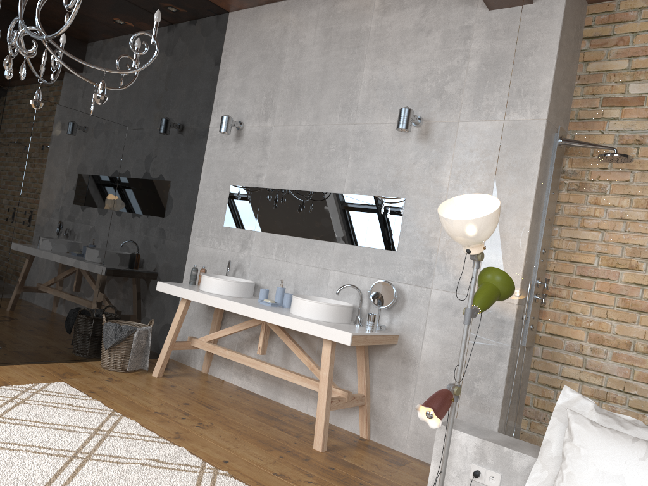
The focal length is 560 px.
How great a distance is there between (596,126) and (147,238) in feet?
12.3

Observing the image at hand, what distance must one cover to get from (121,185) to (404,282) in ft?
8.34

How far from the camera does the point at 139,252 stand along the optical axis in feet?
16.2

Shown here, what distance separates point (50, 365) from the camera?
4392mm

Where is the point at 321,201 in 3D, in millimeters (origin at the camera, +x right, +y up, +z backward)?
(-22, 325, -4398)

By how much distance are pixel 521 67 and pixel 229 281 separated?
2598 millimetres

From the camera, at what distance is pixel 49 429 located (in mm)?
3064

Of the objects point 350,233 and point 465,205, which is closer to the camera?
point 465,205

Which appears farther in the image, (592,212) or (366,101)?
(366,101)

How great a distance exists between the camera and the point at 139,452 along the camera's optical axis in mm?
2969

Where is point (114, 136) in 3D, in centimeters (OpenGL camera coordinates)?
(-174, 88, -464)

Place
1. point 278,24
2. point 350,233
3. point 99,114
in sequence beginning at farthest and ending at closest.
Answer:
point 278,24
point 99,114
point 350,233

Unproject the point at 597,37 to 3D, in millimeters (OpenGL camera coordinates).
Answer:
(1292, 974, -2655)

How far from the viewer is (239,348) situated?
4.77 m

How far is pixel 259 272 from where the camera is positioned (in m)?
4.73

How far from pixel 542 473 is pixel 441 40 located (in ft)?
9.46

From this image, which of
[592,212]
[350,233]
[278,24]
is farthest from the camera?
[278,24]

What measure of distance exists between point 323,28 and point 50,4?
207 centimetres

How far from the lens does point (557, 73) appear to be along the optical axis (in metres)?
2.75

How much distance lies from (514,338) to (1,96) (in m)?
3.74

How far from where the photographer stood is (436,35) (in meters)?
3.94

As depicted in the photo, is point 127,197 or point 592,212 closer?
point 592,212

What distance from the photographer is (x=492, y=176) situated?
11.7ft
